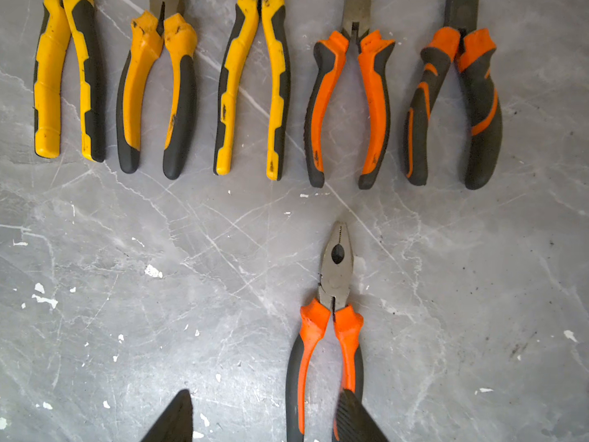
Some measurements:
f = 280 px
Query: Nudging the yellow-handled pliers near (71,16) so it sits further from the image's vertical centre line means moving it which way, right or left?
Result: Left
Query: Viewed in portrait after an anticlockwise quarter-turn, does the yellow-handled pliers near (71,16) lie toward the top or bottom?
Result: Bottom
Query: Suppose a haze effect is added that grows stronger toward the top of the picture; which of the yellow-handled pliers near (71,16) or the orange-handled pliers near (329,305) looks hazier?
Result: The yellow-handled pliers
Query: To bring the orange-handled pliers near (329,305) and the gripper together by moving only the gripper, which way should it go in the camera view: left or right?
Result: Right
